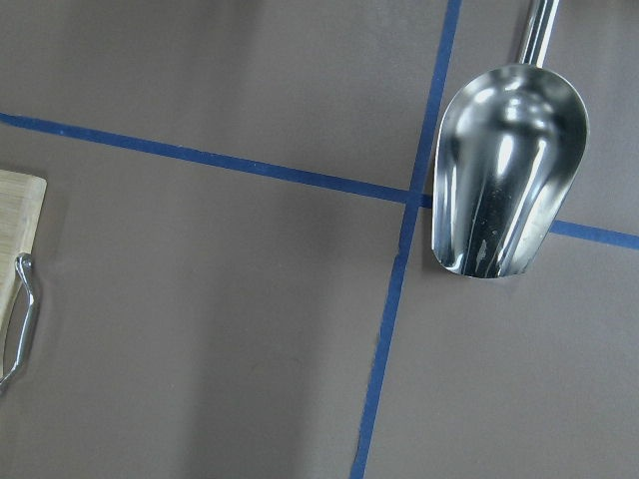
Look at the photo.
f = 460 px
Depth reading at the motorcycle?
no motorcycle visible
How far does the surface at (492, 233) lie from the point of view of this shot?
32.9 cm
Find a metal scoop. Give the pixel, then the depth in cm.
(507, 180), 32.3 cm
